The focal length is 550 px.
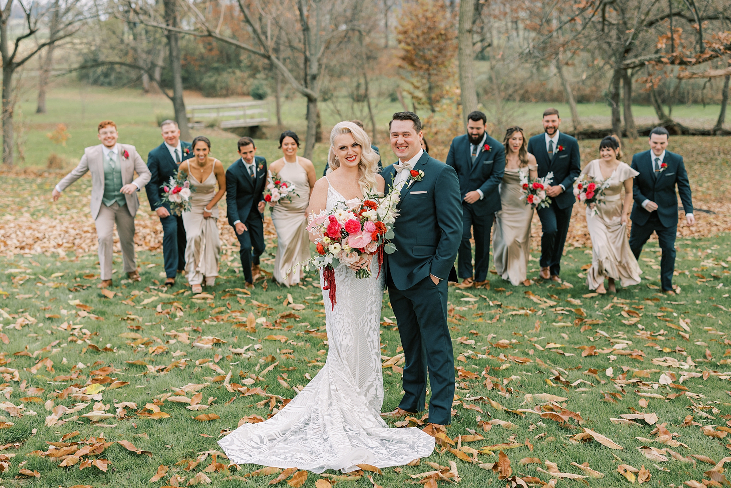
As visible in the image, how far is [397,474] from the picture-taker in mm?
4055

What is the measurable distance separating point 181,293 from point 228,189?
1.85 m

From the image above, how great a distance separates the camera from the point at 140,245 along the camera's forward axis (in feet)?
41.3

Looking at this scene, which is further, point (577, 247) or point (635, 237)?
point (577, 247)

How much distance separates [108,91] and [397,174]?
55.4 m

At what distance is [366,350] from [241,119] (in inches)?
1142

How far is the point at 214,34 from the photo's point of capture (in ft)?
49.0

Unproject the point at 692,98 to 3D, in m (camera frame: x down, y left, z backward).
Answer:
(-8.58, -19.35, -32.53)

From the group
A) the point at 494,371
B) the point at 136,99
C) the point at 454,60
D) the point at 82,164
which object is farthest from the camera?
the point at 136,99

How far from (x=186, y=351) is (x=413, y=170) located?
12.3ft

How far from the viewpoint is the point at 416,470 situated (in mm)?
4090

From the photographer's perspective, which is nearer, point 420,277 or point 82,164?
point 420,277

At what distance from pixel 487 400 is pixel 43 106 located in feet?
148

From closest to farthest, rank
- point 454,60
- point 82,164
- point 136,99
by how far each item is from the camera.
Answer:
point 82,164, point 454,60, point 136,99

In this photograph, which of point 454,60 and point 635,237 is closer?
point 635,237

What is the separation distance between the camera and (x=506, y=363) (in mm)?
6148

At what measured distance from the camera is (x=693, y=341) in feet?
22.3

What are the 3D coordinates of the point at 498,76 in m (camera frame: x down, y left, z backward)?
(-7.66, -6.09, -25.12)

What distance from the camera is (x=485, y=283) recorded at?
922 centimetres

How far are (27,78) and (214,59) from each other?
2502cm

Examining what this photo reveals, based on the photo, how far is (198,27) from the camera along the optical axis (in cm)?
1620

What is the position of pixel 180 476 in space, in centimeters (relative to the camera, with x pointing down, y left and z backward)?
(170, 136, -402)

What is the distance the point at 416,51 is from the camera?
25328 mm
